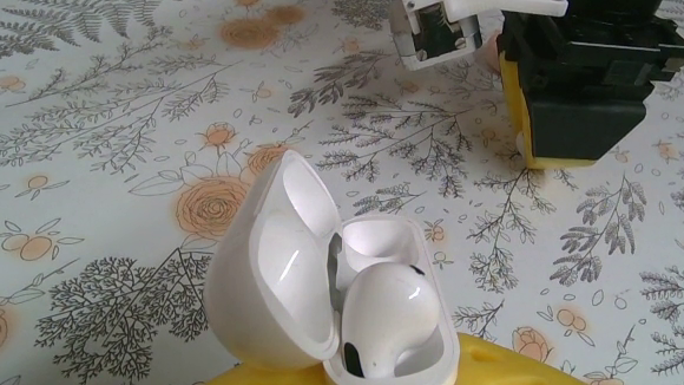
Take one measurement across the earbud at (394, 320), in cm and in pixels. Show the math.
Real size: about 1.4 cm
Opposite edges: (342, 320), (438, 320)
Size in pixels = 438 - 342 = 96 px
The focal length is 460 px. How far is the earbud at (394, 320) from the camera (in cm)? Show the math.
Distance = focal length * real size / size in pixels = 460 * 1.4 / 96 = 6.7 cm
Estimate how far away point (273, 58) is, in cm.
32.8
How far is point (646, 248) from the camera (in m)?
0.25
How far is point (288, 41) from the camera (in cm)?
34.6
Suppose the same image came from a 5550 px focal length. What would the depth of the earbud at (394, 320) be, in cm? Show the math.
Distance = focal length * real size / size in pixels = 5550 * 1.4 / 96 = 80.9 cm
